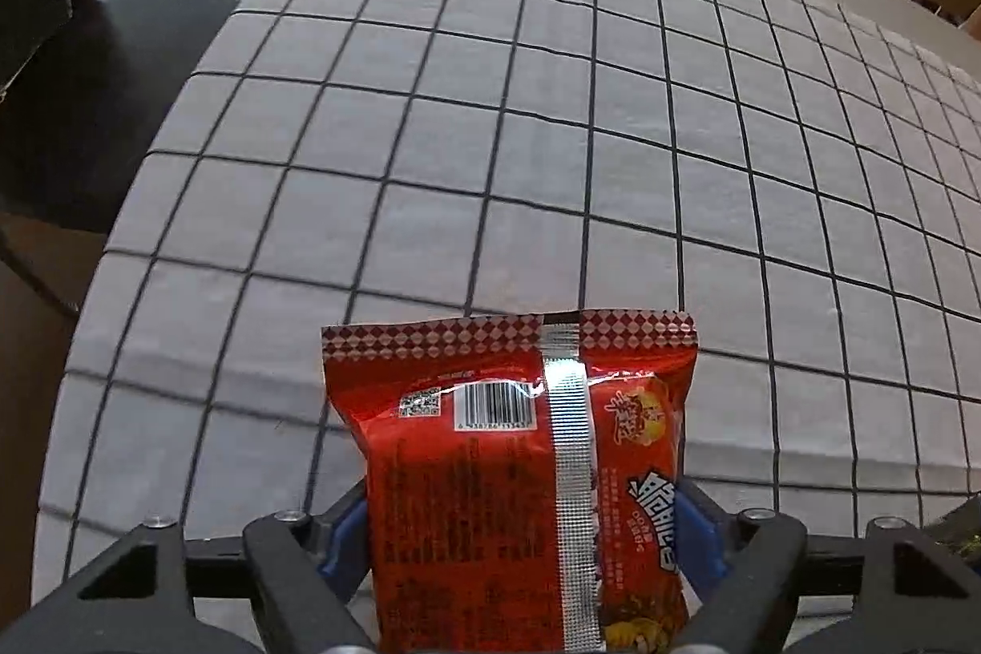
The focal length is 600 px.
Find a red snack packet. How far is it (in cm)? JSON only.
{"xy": [523, 490], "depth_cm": 12.6}
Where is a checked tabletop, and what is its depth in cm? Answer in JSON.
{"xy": [611, 145], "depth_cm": 24.0}
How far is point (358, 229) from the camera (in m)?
0.203
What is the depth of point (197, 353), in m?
0.174
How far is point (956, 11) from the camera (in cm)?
54.2
